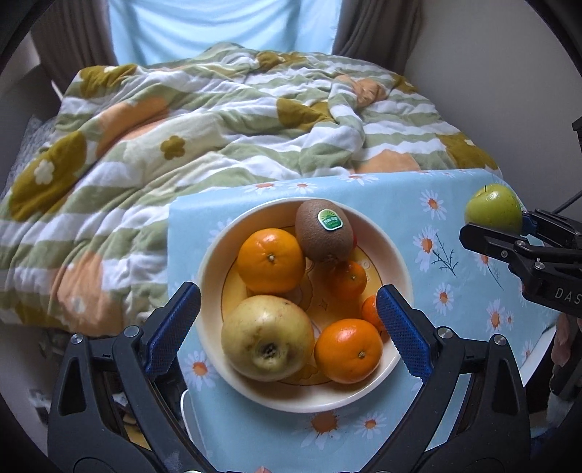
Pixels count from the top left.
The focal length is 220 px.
Q1. Depth to the surface at (x=402, y=214), please.
A1. Around 10.7 inches.

Q2. Hey, which is nearer the camera, the surface at (x=427, y=106) or the surface at (x=351, y=158)?
A2. I'd say the surface at (x=351, y=158).

Q3. Which is farther out, the surface at (x=381, y=130) or the surface at (x=137, y=311)?
A3. The surface at (x=381, y=130), it's more distant.

